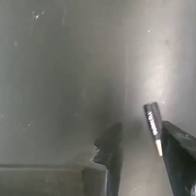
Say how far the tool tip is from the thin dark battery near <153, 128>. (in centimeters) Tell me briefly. Measured from the fingertips, the thin dark battery near <153, 128> is 4.5 centimeters away.
